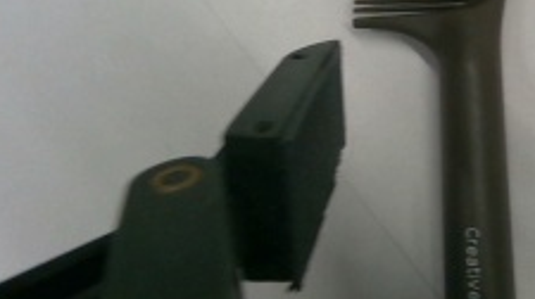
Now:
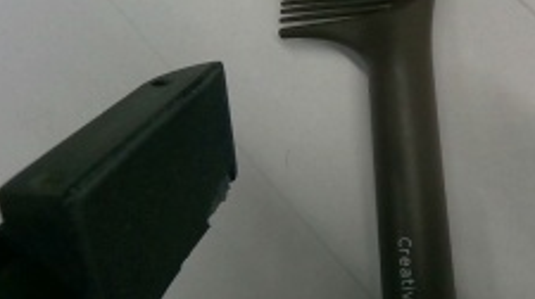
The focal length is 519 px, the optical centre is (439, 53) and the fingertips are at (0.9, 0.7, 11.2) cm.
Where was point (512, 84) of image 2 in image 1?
out of view
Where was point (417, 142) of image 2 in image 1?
[486, 137]
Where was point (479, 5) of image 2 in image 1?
out of view
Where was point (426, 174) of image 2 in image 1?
[493, 168]
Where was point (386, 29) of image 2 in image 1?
[459, 26]
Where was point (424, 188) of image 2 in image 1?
[490, 182]
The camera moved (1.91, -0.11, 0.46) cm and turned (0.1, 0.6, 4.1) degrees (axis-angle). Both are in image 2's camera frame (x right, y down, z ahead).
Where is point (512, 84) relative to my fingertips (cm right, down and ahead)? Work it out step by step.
Match in image 1: out of view, so can't triangulate
Depth by eye ~ 15.6 cm
Right of the camera = (x - centre x) * depth / focal length = (512 - 439) * 15.6 / 519 = 2.2 cm
Down from the camera = (y - centre y) * depth / focal length = (84 - 53) * 15.6 / 519 = 0.9 cm
From the fingertips = (right, down, depth) - fingertips = (2.2, 0.9, 15.6) - (0.9, 0.7, 11.2) = (1.3, 0.2, 4.4) cm
If I closed now, would that point be between the fingertips? no
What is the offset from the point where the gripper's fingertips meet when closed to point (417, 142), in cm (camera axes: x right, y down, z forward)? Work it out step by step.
Match in image 1: (486, 137)
Lens distortion: small
With the camera's turn undone = (486, 137) rotated by (-0.1, -0.6, -4.1) degrees = (486, 134)
Parallax in x = 486 - 417 = 69 px
Pixels from centre = 486 - 439 = 47 px
Depth = (focal length * move right - pixels from centre * move ahead) / parallax = (519 * 1.91 - 47 * 0.46) / 69 = (991.29 - 21.62) / 69 = 969.67 / 69 = 14.1 cm
Right of the camera = (x - centre x) * depth / focal length = (417 - 439) * 14.1 / 519 = -0.6 cm
Down from the camera = (y - centre y) * depth / focal length = (142 - 53) * 14.1 / 519 = 2.4 cm
From the fingertips = (right, down, depth) - fingertips = (-0.6, 2.4, 14.1) - (0.9, 0.7, 11.2) = (-1.5, 1.7, 2.9) cm
If I closed now, would that point be between the fingertips? no
